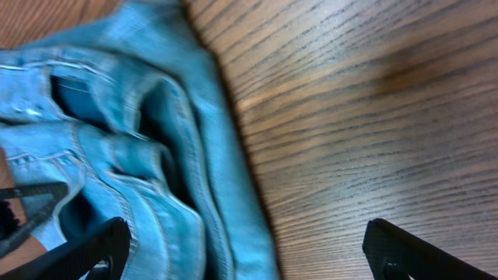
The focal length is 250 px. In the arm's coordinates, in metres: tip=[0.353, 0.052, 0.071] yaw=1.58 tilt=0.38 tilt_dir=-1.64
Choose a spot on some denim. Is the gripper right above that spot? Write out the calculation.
Denim: at (107, 63)
Where the gripper would land: (293, 148)
Gap right in the picture: about -0.123 m
Gap up in the picture: about 0.050 m
Picture right, in the arm's axes = (cos(yaw), sin(yaw)) = (cos(1.58), sin(1.58)) = (-0.009, 1.000)
Picture up, in the arm's axes = (-sin(yaw), cos(yaw)) = (-1.000, -0.009)
Move = gap right * picture right + gap up * picture up = -0.123 * (-0.009, 1.000) + 0.050 * (-1.000, -0.009) = (-0.049, -0.123) m
Goal = tip + move = (0.353, 0.052) + (-0.049, -0.123) = (0.304, -0.071) m
Distance to move = sqrt((-0.049)^2 + (-0.123)^2) = 0.132 m
Lined up (within 0.02 m)? 0.132 >= 0.02, so no
